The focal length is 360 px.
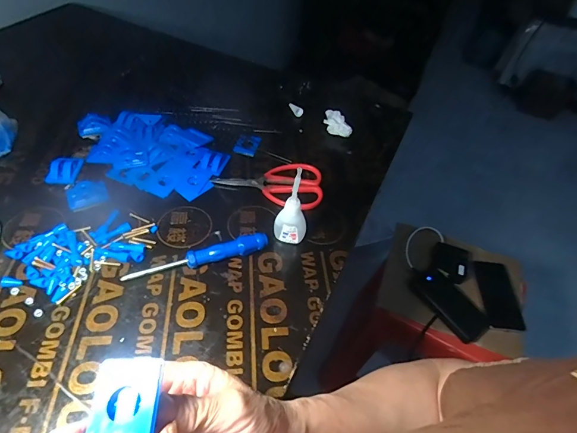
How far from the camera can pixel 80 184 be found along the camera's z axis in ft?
1.474

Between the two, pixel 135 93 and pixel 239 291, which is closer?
pixel 239 291

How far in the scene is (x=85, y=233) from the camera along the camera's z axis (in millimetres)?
401

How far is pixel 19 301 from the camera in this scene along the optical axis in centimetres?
34.5

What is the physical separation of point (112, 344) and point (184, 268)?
98 millimetres

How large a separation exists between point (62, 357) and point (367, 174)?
0.416m

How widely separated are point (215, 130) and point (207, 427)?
41.9 centimetres

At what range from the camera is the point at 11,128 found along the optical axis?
0.495 meters

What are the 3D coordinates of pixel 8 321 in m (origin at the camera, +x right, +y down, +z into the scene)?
(-0.261, 0.098, 0.333)

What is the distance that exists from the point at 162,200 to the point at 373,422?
1.092ft

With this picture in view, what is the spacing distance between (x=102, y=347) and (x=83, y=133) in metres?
0.334

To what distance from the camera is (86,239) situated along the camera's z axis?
1.297ft

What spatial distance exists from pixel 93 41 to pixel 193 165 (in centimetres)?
46.2

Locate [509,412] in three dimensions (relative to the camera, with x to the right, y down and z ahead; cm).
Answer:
(14.4, 12.8, 23.3)

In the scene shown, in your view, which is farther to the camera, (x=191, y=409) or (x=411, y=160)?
(x=411, y=160)

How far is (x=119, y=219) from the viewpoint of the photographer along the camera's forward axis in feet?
1.366

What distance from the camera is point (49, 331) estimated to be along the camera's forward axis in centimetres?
33.0

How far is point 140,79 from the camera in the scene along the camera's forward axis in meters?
0.632

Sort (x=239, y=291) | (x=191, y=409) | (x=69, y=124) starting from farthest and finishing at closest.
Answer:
(x=69, y=124)
(x=239, y=291)
(x=191, y=409)

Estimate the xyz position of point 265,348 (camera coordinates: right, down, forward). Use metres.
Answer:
(-0.022, 0.125, 0.337)

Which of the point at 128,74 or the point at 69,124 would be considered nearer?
the point at 69,124

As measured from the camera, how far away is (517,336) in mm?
725

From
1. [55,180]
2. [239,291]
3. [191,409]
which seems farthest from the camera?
[55,180]
